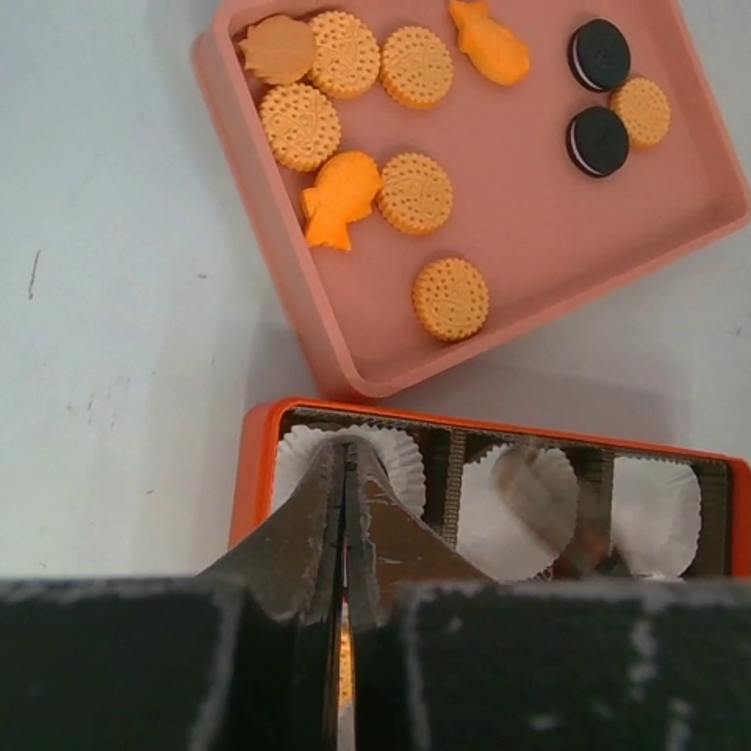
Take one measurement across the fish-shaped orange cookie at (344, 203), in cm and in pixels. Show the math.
Real size: about 3.4 cm
Endpoints: (314, 186), (367, 216)
Apparent size = sqrt((367 - 314)^2 + (216 - 186)^2) = 61 px
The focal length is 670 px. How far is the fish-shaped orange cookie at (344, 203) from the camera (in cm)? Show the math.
Depth = focal length * real size / apparent size = 670 * 3.4 / 61 = 37.3 cm
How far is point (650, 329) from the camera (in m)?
0.481
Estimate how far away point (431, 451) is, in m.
0.372
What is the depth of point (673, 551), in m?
0.455
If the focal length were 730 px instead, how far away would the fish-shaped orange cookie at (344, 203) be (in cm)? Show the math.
Depth = focal length * real size / apparent size = 730 * 3.4 / 61 = 40.7 cm
